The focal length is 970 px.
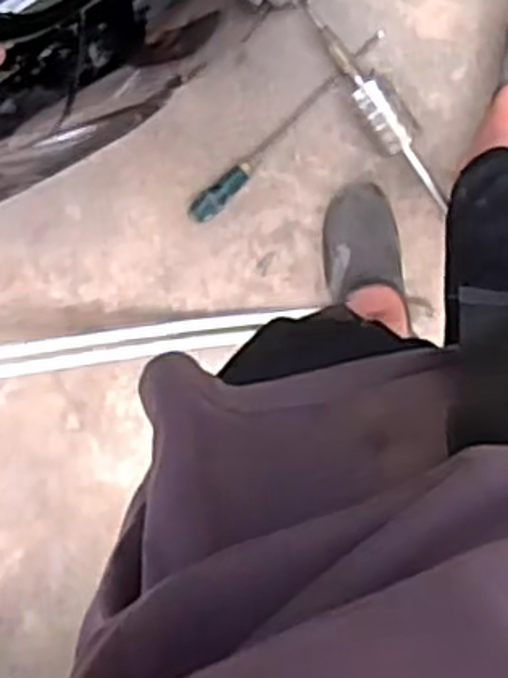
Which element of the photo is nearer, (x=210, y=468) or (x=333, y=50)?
(x=210, y=468)

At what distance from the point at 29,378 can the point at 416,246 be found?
1.964ft

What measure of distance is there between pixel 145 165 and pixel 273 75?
0.735ft

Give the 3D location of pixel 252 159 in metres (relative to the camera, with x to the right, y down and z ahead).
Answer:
(-0.002, -0.261, 1.391)

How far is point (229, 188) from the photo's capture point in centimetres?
136.6

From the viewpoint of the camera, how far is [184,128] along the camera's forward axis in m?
1.394

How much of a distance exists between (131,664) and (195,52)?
2.830 ft

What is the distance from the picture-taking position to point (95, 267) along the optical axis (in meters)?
1.444

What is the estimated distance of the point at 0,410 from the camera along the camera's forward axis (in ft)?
4.905

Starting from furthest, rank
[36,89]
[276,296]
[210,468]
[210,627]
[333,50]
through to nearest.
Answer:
[276,296] → [333,50] → [36,89] → [210,468] → [210,627]

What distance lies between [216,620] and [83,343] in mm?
1136

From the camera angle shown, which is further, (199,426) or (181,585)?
(199,426)

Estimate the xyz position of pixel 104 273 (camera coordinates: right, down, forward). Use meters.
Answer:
(-0.221, -0.099, 1.448)

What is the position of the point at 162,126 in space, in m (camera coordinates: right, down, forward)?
(-0.132, -0.305, 1.377)

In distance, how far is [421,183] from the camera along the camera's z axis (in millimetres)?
1356

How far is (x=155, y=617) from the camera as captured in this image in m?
0.339

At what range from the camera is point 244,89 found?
4.477 feet

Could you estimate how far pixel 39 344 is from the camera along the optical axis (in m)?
1.429

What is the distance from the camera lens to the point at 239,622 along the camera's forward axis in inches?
12.96

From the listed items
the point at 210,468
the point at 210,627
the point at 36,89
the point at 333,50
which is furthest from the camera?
the point at 333,50

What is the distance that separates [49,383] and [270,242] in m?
0.383

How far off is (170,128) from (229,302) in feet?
0.889
